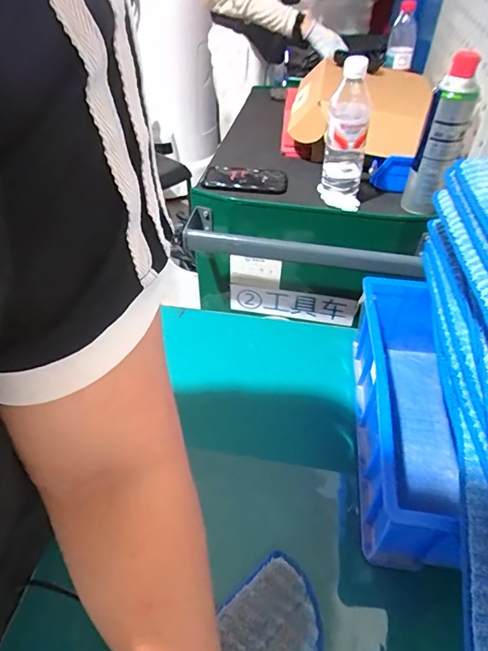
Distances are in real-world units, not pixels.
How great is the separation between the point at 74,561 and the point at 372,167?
79.3 cm

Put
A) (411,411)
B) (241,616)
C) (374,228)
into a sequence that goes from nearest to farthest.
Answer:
(241,616), (411,411), (374,228)

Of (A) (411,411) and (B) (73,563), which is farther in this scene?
(A) (411,411)

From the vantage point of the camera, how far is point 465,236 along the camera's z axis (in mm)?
465

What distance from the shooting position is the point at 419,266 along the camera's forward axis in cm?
67.5

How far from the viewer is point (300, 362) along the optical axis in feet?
2.159

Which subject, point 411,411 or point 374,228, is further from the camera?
point 374,228

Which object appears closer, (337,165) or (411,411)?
(411,411)

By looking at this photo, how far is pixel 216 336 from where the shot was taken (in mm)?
683

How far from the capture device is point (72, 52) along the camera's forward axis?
0.406 feet

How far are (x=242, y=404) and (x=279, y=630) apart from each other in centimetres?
26.7

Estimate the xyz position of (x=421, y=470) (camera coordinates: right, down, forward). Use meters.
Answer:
(0.218, 0.178, 0.523)

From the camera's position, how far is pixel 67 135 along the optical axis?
0.134 metres

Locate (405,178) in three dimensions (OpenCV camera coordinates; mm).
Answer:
(283, -258, 743)

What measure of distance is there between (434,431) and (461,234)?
0.848ft

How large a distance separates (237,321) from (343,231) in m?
0.236

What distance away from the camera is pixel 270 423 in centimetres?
57.8

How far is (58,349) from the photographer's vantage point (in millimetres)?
157

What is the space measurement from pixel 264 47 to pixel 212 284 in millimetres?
920

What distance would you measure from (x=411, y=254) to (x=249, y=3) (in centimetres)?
98.5

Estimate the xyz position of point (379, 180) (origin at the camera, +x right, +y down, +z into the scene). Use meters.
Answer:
(0.252, -0.269, 0.790)

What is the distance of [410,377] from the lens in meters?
0.631

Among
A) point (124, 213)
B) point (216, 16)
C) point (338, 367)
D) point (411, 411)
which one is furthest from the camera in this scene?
point (216, 16)
